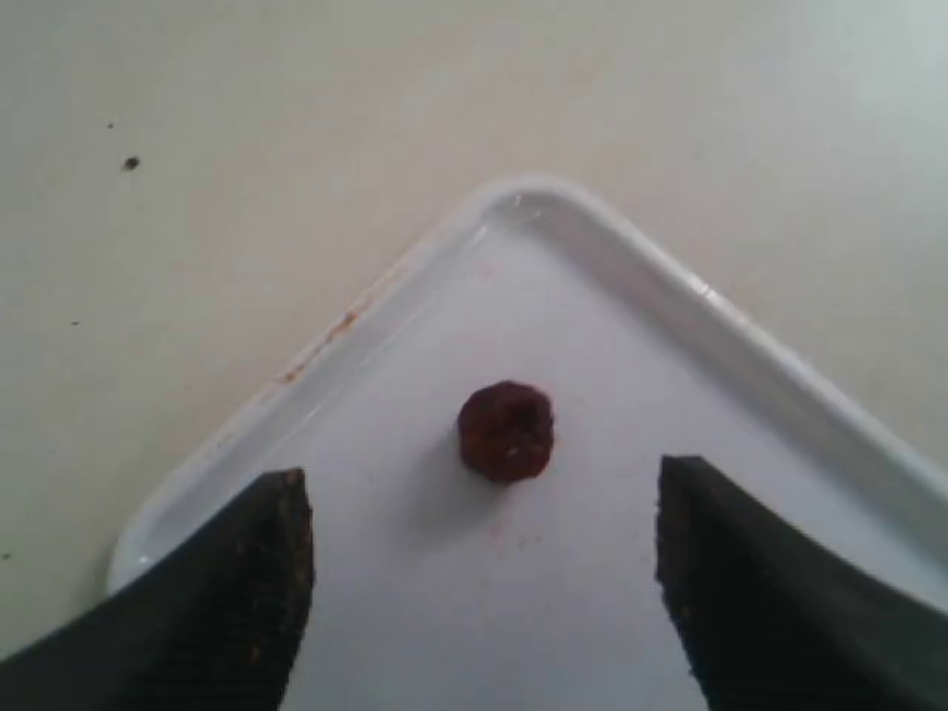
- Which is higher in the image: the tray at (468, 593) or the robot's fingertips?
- the robot's fingertips
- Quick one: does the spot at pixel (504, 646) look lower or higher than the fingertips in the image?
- lower
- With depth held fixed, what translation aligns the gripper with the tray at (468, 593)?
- 2 mm left and 74 mm down
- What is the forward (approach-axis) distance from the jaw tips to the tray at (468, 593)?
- 68 mm
